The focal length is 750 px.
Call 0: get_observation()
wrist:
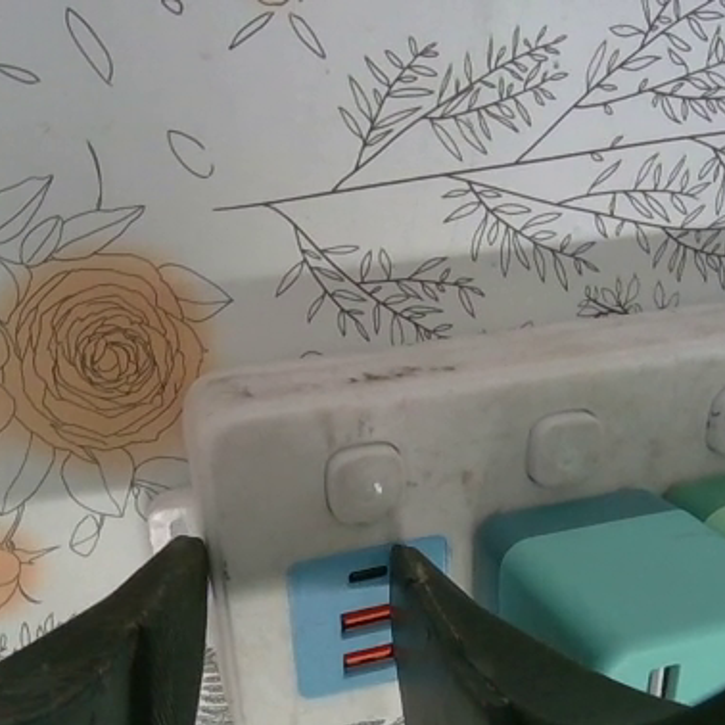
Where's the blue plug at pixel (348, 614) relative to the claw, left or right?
Right, that's it.

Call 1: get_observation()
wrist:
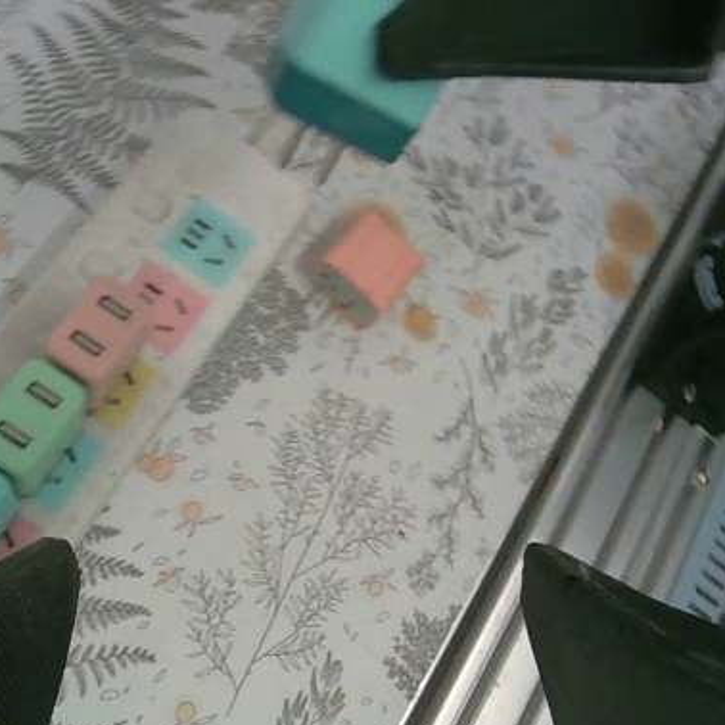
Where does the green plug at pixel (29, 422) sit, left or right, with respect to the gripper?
It's left for the green plug at pixel (29, 422).

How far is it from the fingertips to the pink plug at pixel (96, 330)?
The pink plug at pixel (96, 330) is 162 mm away.

